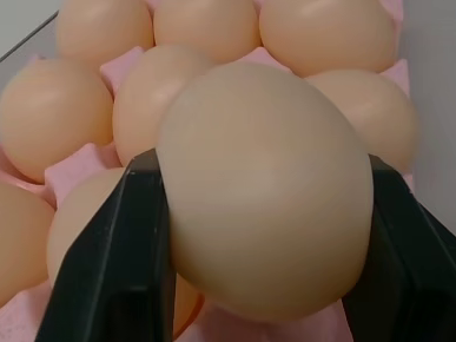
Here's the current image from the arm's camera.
**Question:** Depth estimate for the egg @ x=266, y=172, please. Report lengths in mm.
**Answer:** 67

**Question:** How wide should I open the fingers to get around the egg @ x=266, y=172 (mm)?
**Answer:** 32

